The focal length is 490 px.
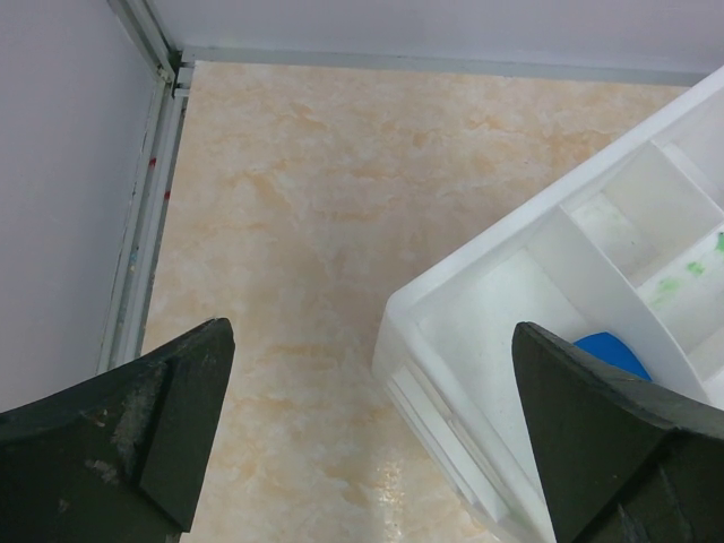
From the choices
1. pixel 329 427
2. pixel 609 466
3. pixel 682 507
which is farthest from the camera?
pixel 329 427

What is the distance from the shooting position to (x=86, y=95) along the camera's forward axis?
474 mm

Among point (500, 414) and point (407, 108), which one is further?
point (407, 108)

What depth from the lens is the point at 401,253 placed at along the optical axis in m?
0.495

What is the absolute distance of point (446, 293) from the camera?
241mm

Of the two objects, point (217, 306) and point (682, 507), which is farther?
point (217, 306)

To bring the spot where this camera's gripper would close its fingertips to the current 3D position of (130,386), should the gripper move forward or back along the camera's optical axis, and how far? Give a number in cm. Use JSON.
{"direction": "back", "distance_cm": 5.7}

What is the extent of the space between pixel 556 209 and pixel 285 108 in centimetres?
39.3

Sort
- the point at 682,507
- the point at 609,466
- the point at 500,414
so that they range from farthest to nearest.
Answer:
the point at 500,414
the point at 609,466
the point at 682,507

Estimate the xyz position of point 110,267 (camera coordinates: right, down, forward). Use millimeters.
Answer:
(-275, -4, 536)

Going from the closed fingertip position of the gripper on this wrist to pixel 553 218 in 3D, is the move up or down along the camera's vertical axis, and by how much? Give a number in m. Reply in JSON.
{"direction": "up", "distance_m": 0.045}

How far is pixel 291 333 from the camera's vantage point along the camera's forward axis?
1.549 feet

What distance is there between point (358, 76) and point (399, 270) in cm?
23.7

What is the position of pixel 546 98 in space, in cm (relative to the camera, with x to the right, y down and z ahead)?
(21.1, -19.6, 55.0)

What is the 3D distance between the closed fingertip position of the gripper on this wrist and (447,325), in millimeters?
125

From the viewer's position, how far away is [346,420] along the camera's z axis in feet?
1.471

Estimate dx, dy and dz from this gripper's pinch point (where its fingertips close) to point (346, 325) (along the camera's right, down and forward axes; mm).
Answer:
(-17, 33, 325)

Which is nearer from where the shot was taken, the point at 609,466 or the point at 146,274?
the point at 609,466

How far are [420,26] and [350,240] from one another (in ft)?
0.848

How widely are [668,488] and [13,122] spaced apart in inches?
18.54

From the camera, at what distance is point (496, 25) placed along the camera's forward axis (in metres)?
0.534

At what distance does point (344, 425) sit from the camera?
0.447 meters

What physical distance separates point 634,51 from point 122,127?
23.10 inches

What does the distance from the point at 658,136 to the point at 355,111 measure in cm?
35.9

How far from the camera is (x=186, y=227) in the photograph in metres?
0.504

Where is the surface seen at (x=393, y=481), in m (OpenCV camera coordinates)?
(0.028, 0.187, 0.433)

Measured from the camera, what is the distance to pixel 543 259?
0.883 ft
